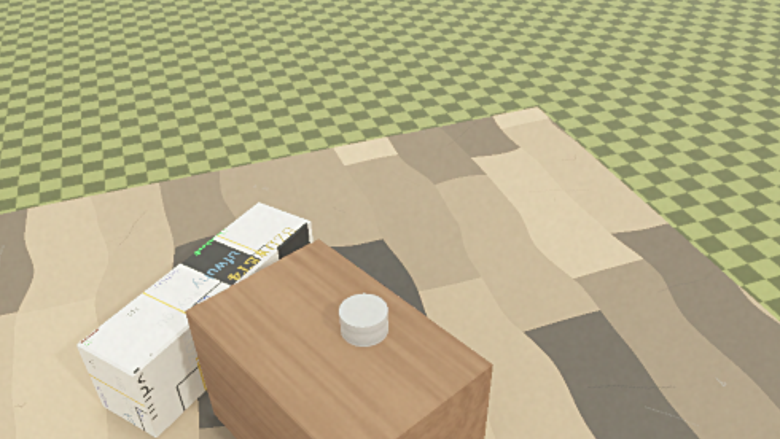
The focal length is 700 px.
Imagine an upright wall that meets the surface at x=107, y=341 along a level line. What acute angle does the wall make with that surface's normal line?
0°.

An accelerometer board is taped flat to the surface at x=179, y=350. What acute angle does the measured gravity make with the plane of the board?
0°.

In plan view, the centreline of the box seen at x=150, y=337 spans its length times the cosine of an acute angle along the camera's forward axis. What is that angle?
32°.

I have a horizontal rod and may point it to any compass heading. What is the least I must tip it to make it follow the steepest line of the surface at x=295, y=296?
0°.

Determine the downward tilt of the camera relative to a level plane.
36°.

